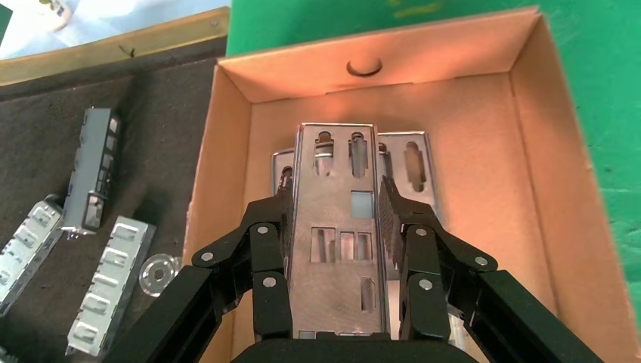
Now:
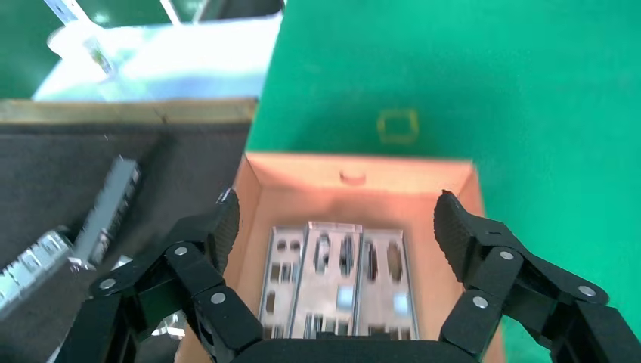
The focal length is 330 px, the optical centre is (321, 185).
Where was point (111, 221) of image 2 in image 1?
[98, 179]
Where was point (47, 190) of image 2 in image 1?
[27, 158]
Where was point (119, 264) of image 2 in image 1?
[118, 224]
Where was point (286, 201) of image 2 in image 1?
[284, 117]
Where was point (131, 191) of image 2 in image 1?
[113, 143]
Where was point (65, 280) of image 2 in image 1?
[68, 250]
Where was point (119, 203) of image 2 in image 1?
[102, 158]
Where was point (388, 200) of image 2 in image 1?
[414, 92]
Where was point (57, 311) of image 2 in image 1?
[67, 282]
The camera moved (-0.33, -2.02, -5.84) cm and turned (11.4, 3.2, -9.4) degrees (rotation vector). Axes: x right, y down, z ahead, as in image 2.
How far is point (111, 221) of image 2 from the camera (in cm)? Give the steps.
Same point in image 1: (98, 179)
Lens distortion: small
Without the rotation = (98, 179) rotated by (-11.4, -3.2, 9.4) degrees = (68, 206)
Parallax in x = 68 − 111 = -43 px
Pixels from centre = 68 − 321 = -253 px
Depth = (focal length × move right − pixels from centre × move ahead) ÷ parallax = (330 × (-0.33) − (-253) × (-5.84)) ÷ (-43) = (-108.9 − 1477.52) ÷ (-43) = -1586.42 ÷ (-43) = 36.9 cm
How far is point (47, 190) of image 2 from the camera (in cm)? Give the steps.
Same point in image 1: (27, 158)
Lens distortion: small
Without the rotation = (27, 158) rotated by (-11.4, -3.2, 9.4) degrees = (-1, 172)
Parallax in x = -1 − 47 = -48 px
Pixels from centre = -1 − 321 = -322 px
Depth = (focal length × move right − pixels from centre × move ahead) ÷ parallax = (330 × (-0.33) − (-322) × (-5.84)) ÷ (-48) = (-108.9 − 1880.48) ÷ (-48) = -1989.38 ÷ (-48) = 41.4 cm
